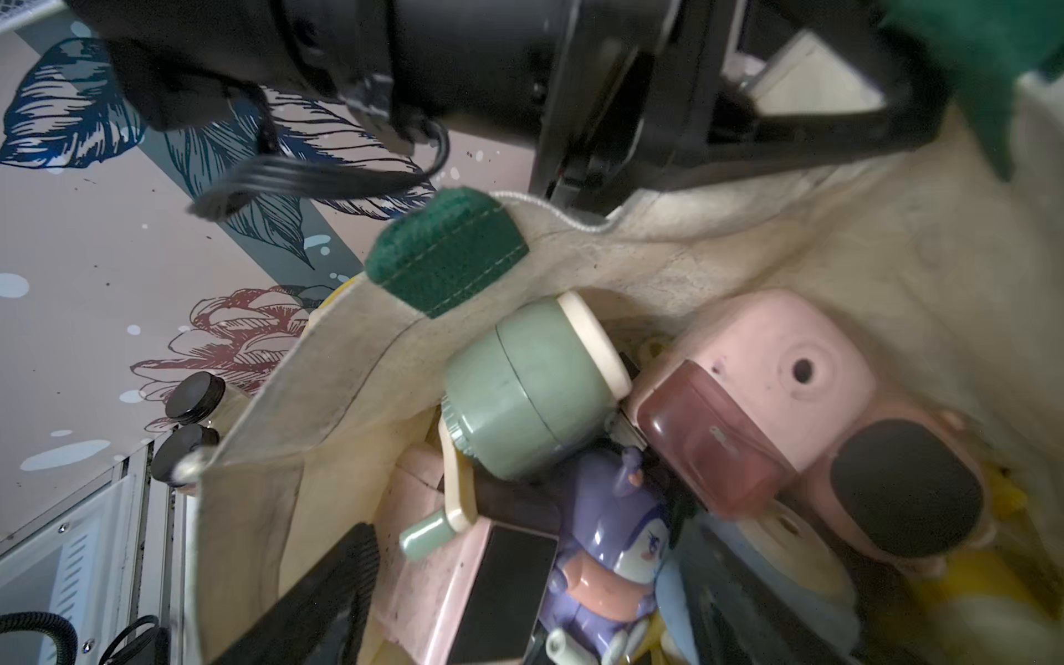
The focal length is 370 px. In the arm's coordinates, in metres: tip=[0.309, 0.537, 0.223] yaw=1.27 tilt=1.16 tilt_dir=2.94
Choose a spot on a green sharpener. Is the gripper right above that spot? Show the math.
Green sharpener: pixel (530, 397)
Where the gripper would land: (576, 591)
Error right in the picture ≈ -0.005 m
Error up in the picture ≈ 0.049 m
Picture right, in the arm's axes = (cos(yaw), sin(yaw)) = (cos(1.27), sin(1.27)) = (0.296, 0.955)
Picture up, in the arm's axes = (-sin(yaw), cos(yaw)) = (-0.955, 0.296)
Move = error right × picture right + error up × picture up = -0.005 × (0.296, 0.955) + 0.049 × (-0.955, 0.296) = (-0.048, 0.010) m
New position = tip + move = (0.309, 0.537) + (-0.048, 0.010) = (0.261, 0.547) m
Length of the move = √((-0.048)² + 0.010²) = 0.049 m
Lined up (within 0.02 m)? 0.049 ≥ 0.02, so no
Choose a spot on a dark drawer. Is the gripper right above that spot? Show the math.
Dark drawer: pixel (506, 597)
Where the gripper would land: (576, 591)
Error right in the picture ≈ -0.025 m
Error up in the picture ≈ -0.004 m
Picture right, in the arm's axes = (cos(yaw), sin(yaw)) = (cos(1.27), sin(1.27)) = (0.296, 0.955)
Picture up, in the arm's axes = (-sin(yaw), cos(yaw)) = (-0.955, 0.296)
Move = error right × picture right + error up × picture up = -0.025 × (0.296, 0.955) + (-0.004) × (-0.955, 0.296) = (-0.004, -0.025) m
New position = tip + move = (0.309, 0.537) + (-0.004, -0.025) = (0.305, 0.512) m
Length of the move = √((-0.004)² + (-0.025)²) = 0.025 m
Lined up (within 0.02 m)? 0.025 ≥ 0.02, so no
